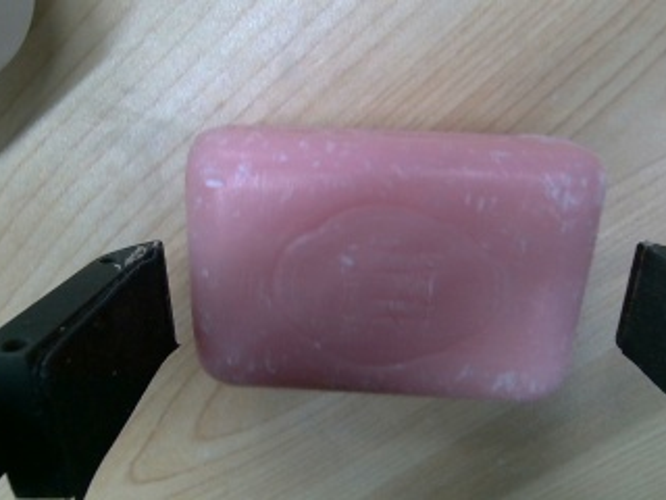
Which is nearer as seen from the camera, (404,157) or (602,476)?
(404,157)

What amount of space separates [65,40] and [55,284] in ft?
0.197

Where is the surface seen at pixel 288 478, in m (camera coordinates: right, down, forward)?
(-0.013, 0.068, 0.135)

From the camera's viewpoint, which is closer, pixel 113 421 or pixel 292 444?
pixel 113 421

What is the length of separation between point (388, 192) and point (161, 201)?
0.228 ft

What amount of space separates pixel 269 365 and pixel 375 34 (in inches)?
2.83

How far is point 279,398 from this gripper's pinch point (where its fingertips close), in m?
0.051

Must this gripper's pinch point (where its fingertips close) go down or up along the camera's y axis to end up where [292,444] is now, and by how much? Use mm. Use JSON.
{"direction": "down", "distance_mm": 54}

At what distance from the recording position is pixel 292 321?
2.70 inches

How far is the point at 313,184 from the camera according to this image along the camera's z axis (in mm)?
63

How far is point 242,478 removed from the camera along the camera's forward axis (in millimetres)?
137

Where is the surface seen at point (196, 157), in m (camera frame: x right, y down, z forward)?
(-0.020, -0.013, 0.066)

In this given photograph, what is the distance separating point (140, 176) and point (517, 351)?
0.092 m

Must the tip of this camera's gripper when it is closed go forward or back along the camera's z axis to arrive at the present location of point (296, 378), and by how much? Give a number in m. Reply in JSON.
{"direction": "back", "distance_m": 0.029}

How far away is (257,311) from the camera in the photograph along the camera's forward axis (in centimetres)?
6.9

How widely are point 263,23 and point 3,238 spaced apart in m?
0.085

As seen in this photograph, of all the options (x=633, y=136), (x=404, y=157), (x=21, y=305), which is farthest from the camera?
(x=21, y=305)

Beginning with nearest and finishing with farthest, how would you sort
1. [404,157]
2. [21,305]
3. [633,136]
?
1. [404,157]
2. [633,136]
3. [21,305]

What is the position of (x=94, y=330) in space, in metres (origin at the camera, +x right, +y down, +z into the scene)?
(-0.035, 0.012, 0.068)

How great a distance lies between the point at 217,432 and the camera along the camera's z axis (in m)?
0.132

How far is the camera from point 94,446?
0.224 feet

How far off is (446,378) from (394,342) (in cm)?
1.9

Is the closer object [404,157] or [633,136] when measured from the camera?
[404,157]

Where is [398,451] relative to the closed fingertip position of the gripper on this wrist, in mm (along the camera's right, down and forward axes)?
(5, 56, 18)

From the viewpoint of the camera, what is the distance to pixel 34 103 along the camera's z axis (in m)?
0.106

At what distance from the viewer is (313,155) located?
64mm

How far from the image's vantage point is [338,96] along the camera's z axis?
101mm
